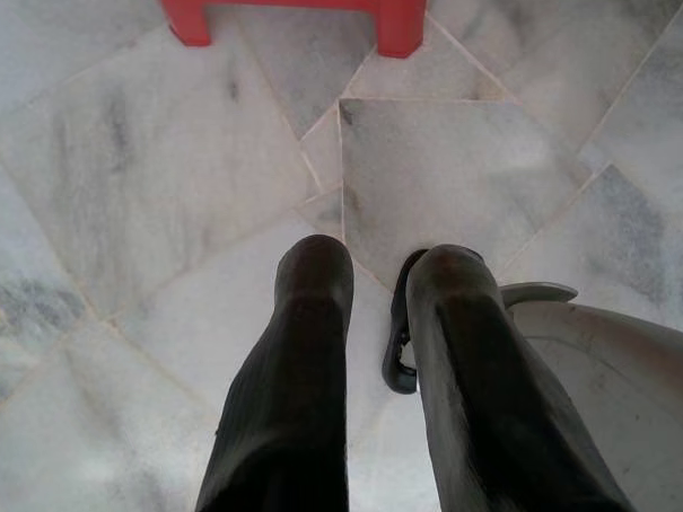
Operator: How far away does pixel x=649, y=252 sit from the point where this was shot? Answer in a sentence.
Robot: From the viewpoint of this photo, pixel x=649, y=252 is 24.7 in away.
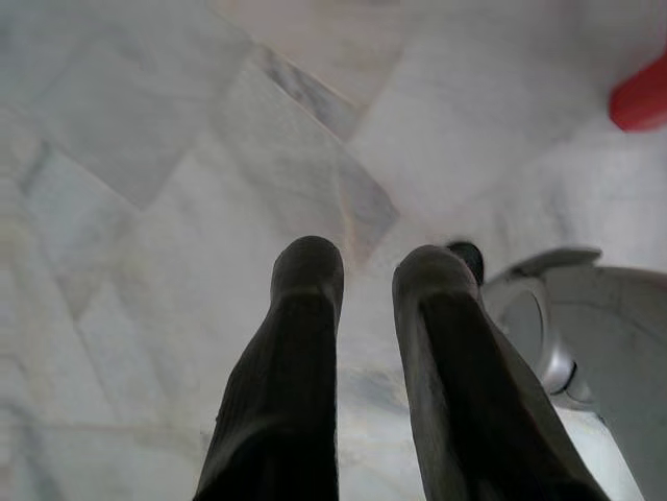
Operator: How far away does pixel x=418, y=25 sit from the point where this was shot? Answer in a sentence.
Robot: From the viewpoint of this photo, pixel x=418, y=25 is 24.1 in away.
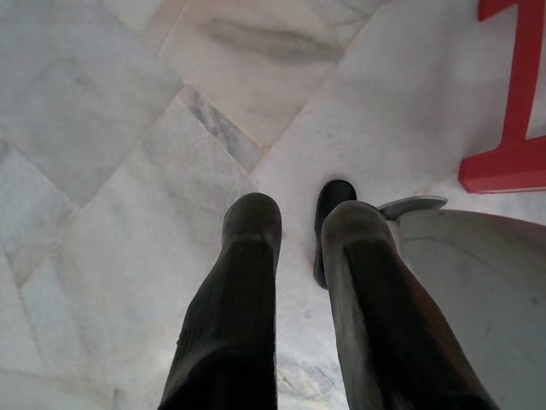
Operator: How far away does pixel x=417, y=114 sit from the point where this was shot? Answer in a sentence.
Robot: From the viewpoint of this photo, pixel x=417, y=114 is 24.0 in away.
